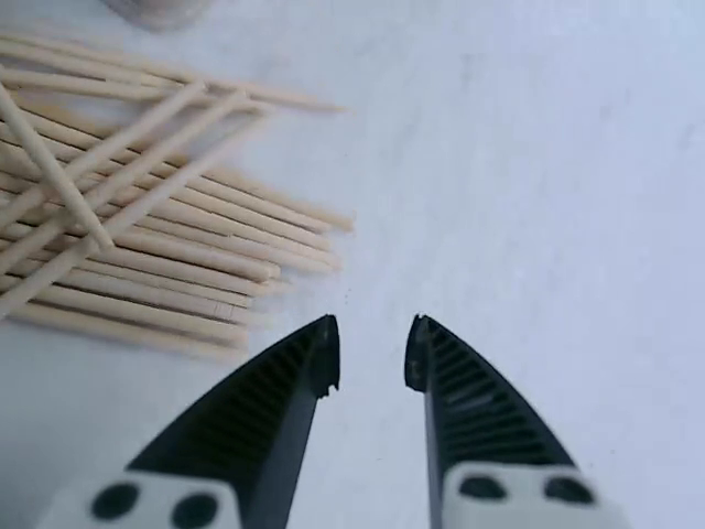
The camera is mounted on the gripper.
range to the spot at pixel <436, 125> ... 0.25 m
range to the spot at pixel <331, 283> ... 0.21 m
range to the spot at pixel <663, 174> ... 0.32 m
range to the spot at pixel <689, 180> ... 0.32 m
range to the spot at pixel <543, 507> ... 0.07 m
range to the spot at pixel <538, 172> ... 0.27 m
